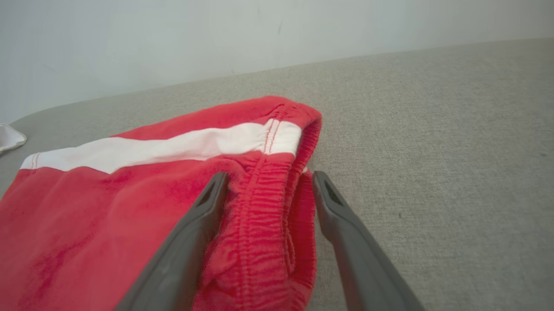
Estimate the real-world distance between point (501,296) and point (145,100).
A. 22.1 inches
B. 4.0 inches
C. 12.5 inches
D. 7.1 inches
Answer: C
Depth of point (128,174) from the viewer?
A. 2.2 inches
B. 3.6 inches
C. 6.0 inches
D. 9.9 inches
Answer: C
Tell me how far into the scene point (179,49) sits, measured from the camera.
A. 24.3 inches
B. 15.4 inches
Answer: B
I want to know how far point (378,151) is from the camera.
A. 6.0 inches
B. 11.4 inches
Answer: A
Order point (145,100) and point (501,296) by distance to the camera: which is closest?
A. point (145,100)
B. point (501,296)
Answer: B
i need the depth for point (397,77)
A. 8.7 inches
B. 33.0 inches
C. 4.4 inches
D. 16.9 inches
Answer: A
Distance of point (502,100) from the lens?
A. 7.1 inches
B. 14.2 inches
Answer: A
